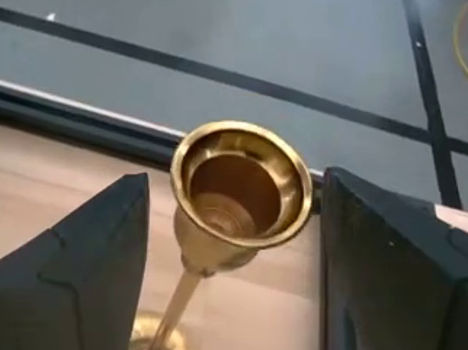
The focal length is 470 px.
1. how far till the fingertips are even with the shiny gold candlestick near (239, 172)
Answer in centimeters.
About 0.9 cm.
